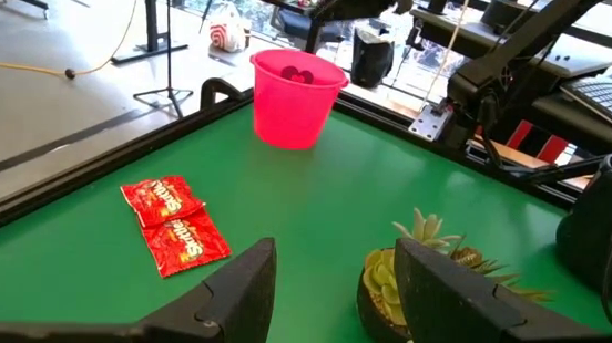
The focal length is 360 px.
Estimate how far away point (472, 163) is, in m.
0.641
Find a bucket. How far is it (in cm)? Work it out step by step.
Position in the image: (291, 107)
Opposite edges: (254, 99), (335, 99)
Size in the image = 335 - 254 = 81 px
Actual size ≈ 12.2 cm
Depth = focal length × actual size / size in the image = 360 × 12.2 / 81 = 54.2 cm
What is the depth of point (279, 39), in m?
3.168
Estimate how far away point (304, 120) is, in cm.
53.6
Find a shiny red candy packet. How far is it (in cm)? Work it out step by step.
Position in the image: (162, 201)
Opposite edges: (133, 208), (190, 189)
Size in the image = √((190 - 133)² + (208 - 189)²) = 60 px
Actual size ≈ 6.8 cm
Depth = focal length × actual size / size in the image = 360 × 6.8 / 60 = 40.8 cm
